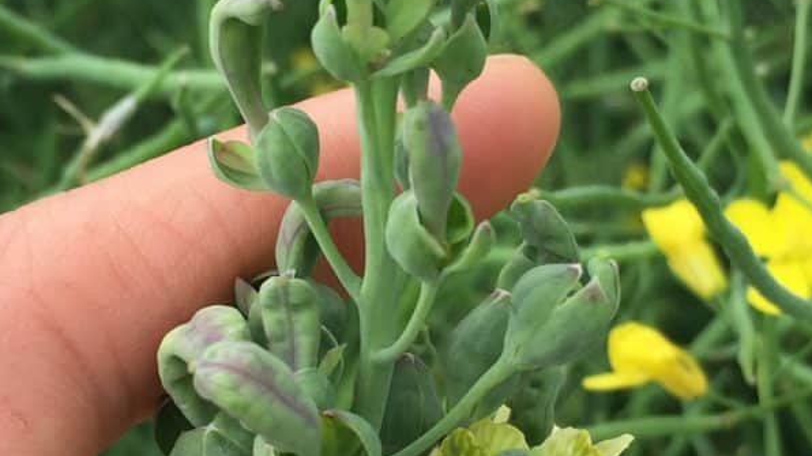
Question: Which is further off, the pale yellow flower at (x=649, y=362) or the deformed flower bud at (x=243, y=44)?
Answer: That would be the pale yellow flower.

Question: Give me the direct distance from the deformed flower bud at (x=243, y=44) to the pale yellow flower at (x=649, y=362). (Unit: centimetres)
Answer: Around 8.8 centimetres.

